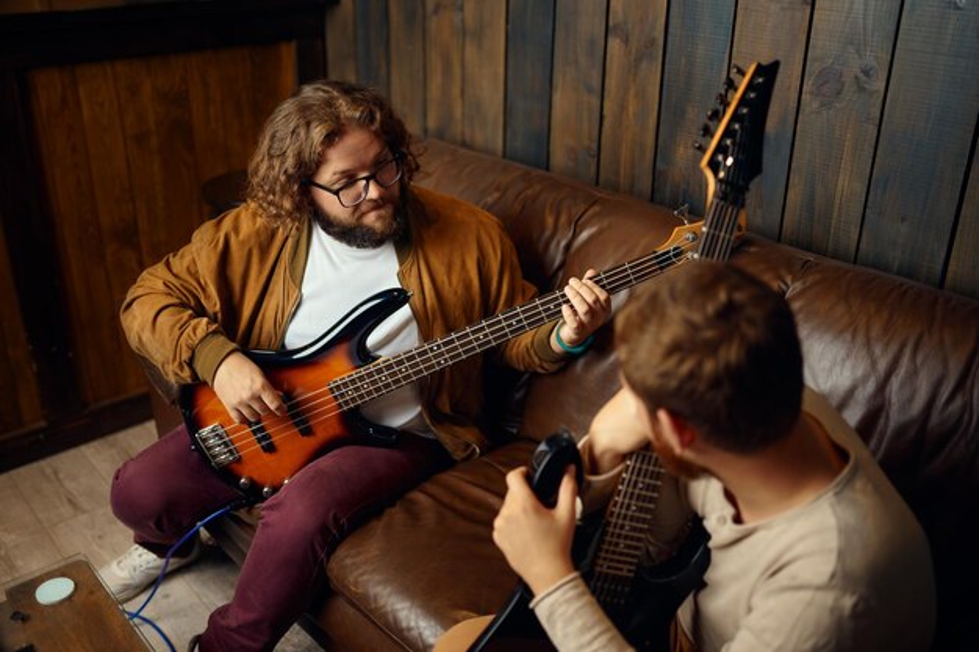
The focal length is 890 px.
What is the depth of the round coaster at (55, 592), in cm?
140.8
